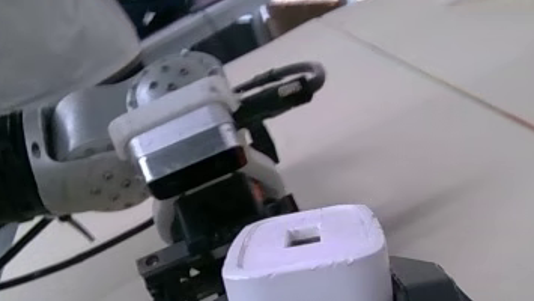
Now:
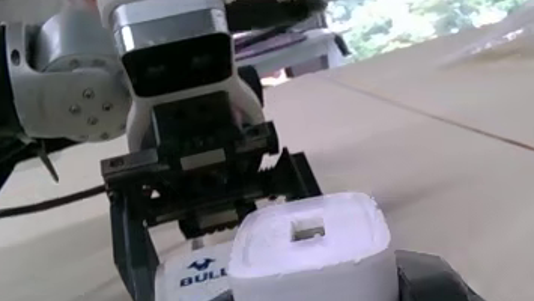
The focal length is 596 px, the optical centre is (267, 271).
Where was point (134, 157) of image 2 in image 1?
moved
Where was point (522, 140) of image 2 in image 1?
[522, 118]
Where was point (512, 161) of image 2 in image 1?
[510, 151]
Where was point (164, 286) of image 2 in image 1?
out of view
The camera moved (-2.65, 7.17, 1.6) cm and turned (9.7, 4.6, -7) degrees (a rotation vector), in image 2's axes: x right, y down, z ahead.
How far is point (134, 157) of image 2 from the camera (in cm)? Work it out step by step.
In image 1: it moved, so can't triangulate
Depth: about 23.5 cm
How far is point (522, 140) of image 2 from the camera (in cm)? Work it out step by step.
In image 1: (522, 118)
Lens distortion: small
Corrected for the turn = (522, 118) rotated by (-9.7, -4.6, 7) degrees = (472, 252)
Disparity in y = 252 - 140 = 112 px
Pixels from centre = 252 - 271 = -19 px
Depth = (focal length * move down - pixels from centre * move ahead) / disparity = (596 * 7.17 - (-19) * 1.6) / 112 = (4273.32 - (-30.4)) / 112 = 4303.72 / 112 = 38.4 cm
